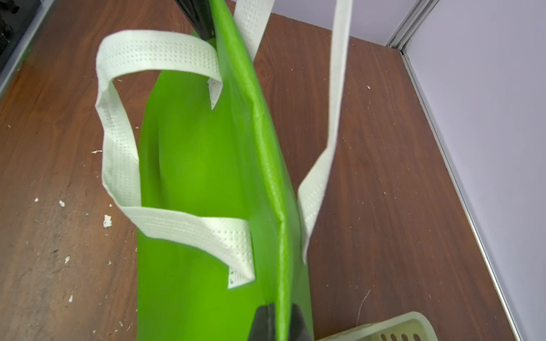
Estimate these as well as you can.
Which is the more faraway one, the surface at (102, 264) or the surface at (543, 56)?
The surface at (543, 56)
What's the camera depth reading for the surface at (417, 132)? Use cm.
About 55.4 cm
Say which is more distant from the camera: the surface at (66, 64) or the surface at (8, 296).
The surface at (66, 64)
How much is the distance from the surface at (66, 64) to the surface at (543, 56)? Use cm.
About 70.6 cm
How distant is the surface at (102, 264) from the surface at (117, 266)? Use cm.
About 1.5 cm
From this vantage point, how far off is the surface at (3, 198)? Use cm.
About 25.0 cm
